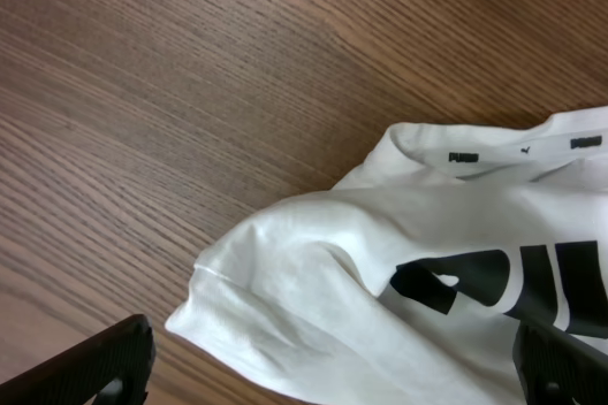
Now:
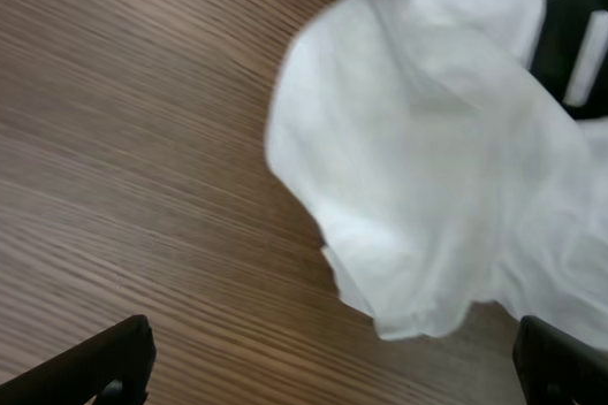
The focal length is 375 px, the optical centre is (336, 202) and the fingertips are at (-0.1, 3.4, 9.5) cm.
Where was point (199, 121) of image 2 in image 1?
[298, 96]
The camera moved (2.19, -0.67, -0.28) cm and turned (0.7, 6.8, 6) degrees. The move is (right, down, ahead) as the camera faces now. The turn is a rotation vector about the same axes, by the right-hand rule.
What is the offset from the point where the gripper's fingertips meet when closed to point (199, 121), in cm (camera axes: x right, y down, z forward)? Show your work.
In image 1: (298, 96)
Lens distortion: small
Corrected for the turn = (298, 96) rotated by (-0.7, -6.8, -6) degrees = (242, 106)
Shift in x = 242 − 199 = 43 px
Pixels from centre = 242 − 336 = -94 px
Depth = (focal length × move right − pixels from centre × move ahead) ÷ shift = (375 × 2.19 − (-94) × (-0.28)) ÷ 43 = (821.25 − 26.32) ÷ 43 = 794.93 ÷ 43 = 18.5 cm
Right of the camera = (x − centre x) × depth ÷ focal length = (199 − 336) × 18.5 ÷ 375 = -6.8 cm
Down from the camera = (y − centre y) × depth ÷ focal length = (121 − 202) × 18.5 ÷ 375 = -4.0 cm
Offset = (right, down, depth) − fingertips = (-6.8, -4.0, 18.5) − (-0.1, 3.4, 9.5) = (-6.7, -7.4, 9.0) cm
Between the fingers? no
